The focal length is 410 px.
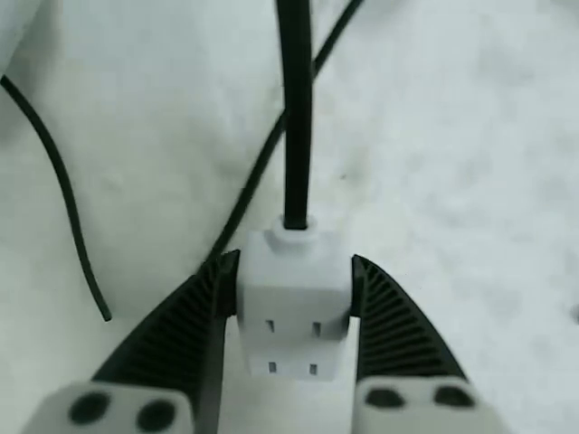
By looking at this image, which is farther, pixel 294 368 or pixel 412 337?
pixel 294 368

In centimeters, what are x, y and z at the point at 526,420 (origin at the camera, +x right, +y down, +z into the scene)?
(10.0, 9.0, 18.0)

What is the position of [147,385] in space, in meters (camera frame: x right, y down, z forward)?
(-0.030, 0.033, 0.080)

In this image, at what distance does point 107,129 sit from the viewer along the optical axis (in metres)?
0.167

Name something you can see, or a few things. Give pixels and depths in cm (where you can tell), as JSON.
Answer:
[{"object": "white outlet socket block", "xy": [291, 308], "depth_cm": 11.6}, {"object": "black cord", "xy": [294, 108]}]

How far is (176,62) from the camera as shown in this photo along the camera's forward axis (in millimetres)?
154

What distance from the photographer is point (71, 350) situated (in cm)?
20.9

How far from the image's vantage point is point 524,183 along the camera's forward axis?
5.80 inches

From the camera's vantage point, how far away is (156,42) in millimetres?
153

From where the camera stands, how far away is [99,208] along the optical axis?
17.9 cm

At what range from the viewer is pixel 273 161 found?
16.0cm

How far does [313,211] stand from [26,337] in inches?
6.59

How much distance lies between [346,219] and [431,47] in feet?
0.223

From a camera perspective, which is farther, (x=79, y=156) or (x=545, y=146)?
(x=79, y=156)

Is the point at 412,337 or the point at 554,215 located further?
the point at 554,215

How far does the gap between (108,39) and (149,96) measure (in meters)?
0.025

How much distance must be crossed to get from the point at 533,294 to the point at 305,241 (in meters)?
0.103

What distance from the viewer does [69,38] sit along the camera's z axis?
6.21 inches
